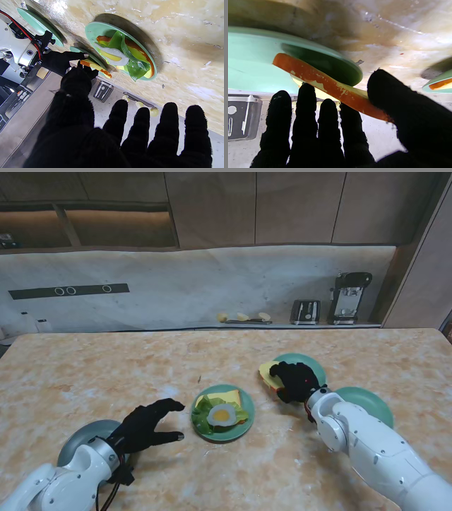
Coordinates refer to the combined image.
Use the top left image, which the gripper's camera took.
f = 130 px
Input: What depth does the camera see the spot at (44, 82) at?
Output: Approx. 91.9 centimeters.
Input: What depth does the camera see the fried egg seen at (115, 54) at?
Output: Approx. 23.5 centimeters.
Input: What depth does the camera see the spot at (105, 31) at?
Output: Approx. 25.4 centimeters.
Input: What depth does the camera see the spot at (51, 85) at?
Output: Approx. 89.4 centimeters.
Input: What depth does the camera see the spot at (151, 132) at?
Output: Approx. 55.5 centimeters.
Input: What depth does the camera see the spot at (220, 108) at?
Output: Approx. 25.4 centimeters.
